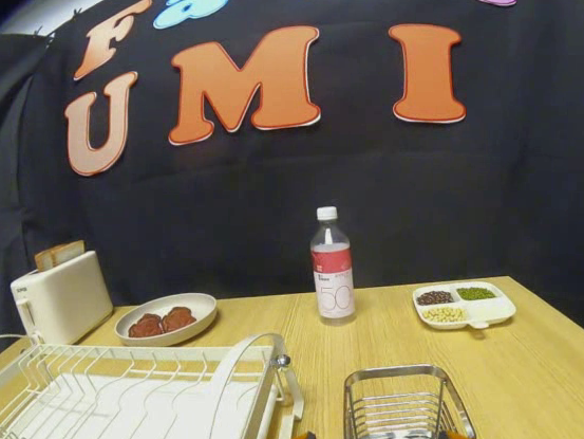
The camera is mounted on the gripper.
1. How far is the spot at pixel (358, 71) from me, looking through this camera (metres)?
0.650 metres
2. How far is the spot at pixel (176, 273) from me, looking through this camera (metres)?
0.763 metres
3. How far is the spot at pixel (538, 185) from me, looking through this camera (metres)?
0.589 metres
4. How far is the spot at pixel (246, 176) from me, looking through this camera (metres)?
0.712 metres
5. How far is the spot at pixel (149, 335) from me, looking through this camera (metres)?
0.490 metres
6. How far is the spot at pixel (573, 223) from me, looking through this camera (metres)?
0.553 metres
